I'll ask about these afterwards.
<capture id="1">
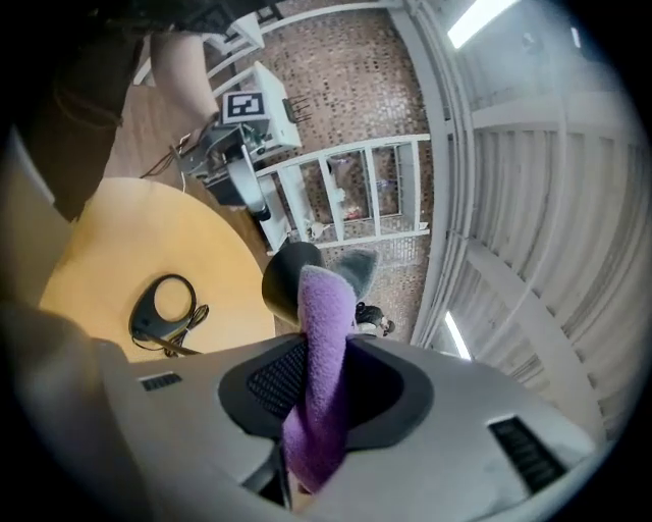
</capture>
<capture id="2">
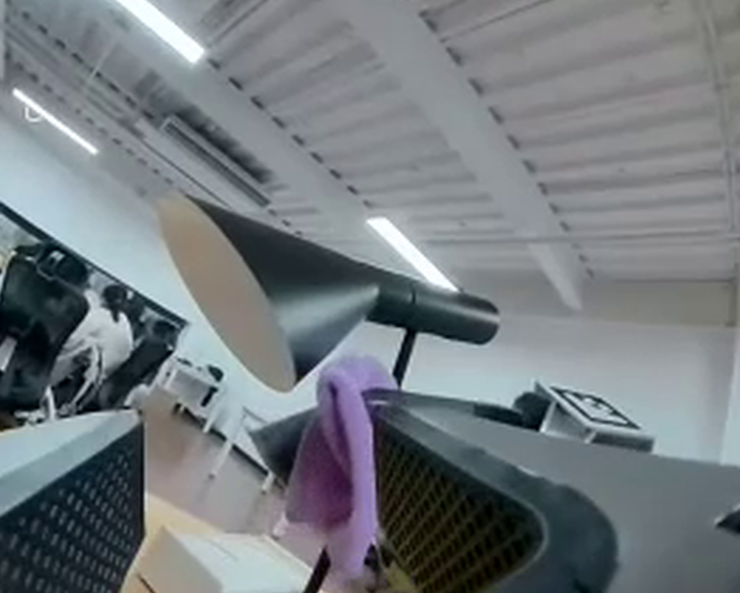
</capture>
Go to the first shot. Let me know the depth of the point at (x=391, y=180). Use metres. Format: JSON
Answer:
{"result_m": 1.83}
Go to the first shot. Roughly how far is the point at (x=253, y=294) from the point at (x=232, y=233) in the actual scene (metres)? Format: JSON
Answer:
{"result_m": 0.28}
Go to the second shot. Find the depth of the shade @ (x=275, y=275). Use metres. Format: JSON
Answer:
{"result_m": 0.23}
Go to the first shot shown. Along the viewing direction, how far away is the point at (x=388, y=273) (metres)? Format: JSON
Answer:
{"result_m": 2.58}
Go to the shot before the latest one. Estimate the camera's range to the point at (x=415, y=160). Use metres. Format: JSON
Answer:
{"result_m": 1.15}
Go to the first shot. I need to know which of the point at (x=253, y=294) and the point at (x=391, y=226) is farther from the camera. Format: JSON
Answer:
{"result": "point at (x=391, y=226)"}
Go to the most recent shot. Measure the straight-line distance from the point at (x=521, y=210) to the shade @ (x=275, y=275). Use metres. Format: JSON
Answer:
{"result_m": 2.96}
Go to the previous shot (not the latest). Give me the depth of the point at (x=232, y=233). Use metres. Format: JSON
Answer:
{"result_m": 0.57}
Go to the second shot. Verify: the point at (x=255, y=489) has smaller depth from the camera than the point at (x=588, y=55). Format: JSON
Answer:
{"result": false}
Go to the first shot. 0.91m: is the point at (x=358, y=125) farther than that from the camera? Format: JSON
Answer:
{"result": true}
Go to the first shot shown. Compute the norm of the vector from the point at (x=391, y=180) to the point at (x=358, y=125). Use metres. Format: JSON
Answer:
{"result_m": 0.83}
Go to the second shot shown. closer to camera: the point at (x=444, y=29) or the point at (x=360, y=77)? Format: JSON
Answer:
{"result": "point at (x=444, y=29)"}
